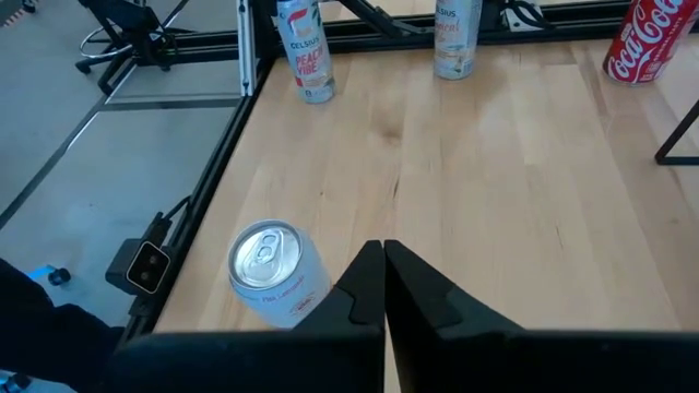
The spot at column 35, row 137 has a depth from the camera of 81 inches.
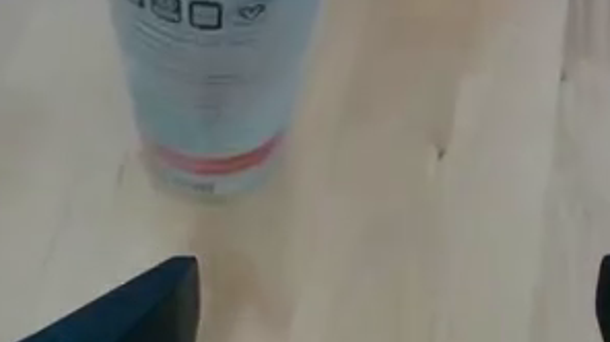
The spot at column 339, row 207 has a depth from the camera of 11 inches.
